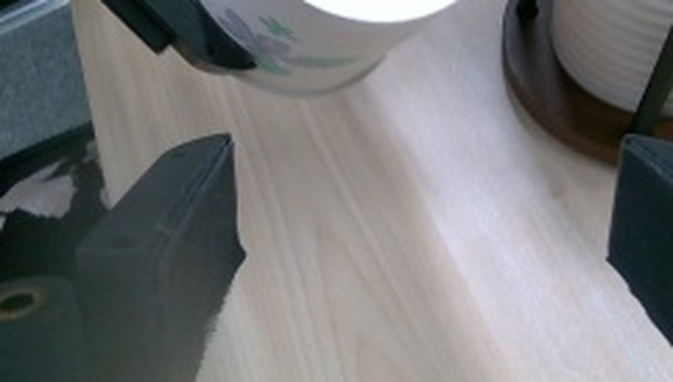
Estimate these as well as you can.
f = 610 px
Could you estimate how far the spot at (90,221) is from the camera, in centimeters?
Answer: 31.6 centimeters.
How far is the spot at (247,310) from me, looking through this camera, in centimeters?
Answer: Its depth is about 21.1 centimeters.
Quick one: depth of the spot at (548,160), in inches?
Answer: I'd estimate 8.2 inches.
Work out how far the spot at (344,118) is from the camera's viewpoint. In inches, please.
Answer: It's about 9.2 inches away.
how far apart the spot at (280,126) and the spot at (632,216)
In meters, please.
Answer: Around 0.163 meters.
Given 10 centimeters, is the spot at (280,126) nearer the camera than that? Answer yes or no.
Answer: No
